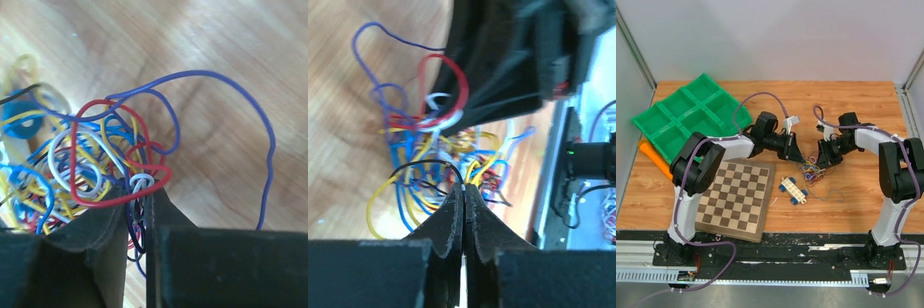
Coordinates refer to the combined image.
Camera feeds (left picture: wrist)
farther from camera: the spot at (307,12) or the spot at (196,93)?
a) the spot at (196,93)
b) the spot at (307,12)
a)

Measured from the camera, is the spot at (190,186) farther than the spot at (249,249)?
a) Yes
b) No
a)

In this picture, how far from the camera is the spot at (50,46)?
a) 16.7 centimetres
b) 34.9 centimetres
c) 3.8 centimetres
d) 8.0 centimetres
a)

